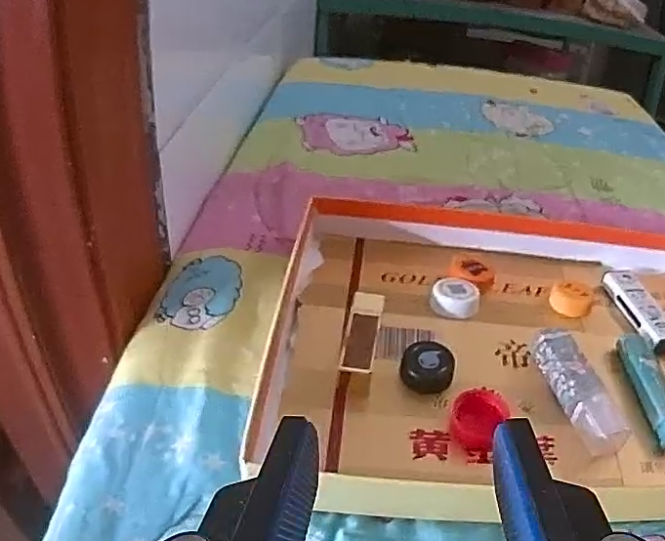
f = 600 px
The depth of the shallow orange-rimmed box tray located at (500, 220) is 42.0 cm.
The z-distance from the camera to the teal lighter located at (651, 395) is 30.3 cm.
The depth of pixel (296, 512) is 10.0 cm.
The white cap located at (453, 295) has a depth from the camera of 36.7 cm.
